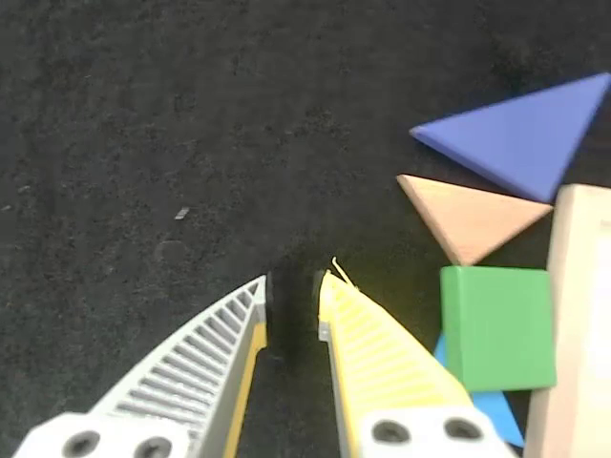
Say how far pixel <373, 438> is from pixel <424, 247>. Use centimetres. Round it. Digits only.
8
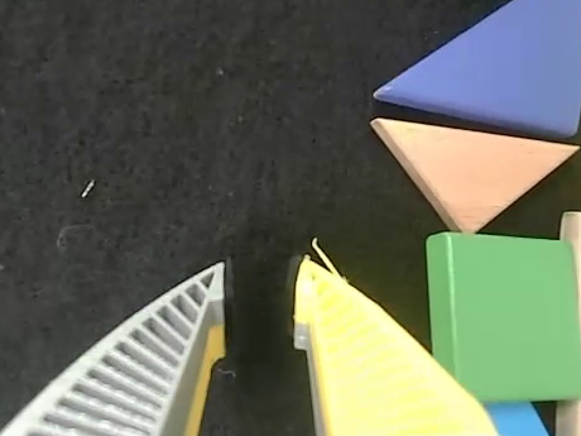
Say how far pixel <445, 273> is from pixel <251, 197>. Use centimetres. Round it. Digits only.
5
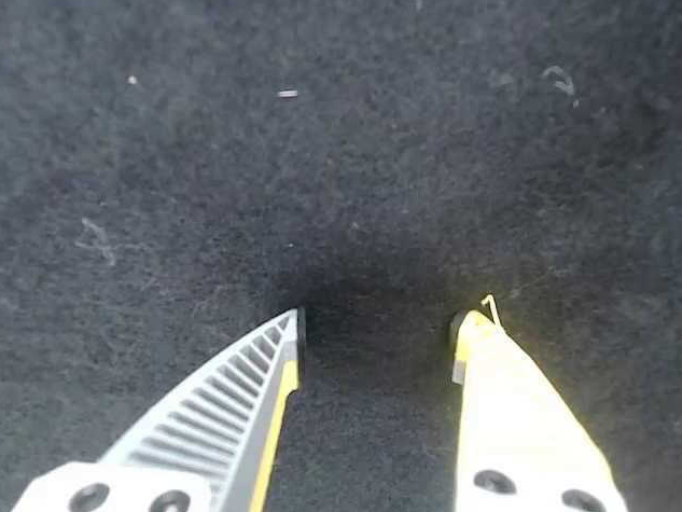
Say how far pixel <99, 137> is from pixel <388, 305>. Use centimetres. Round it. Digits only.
7
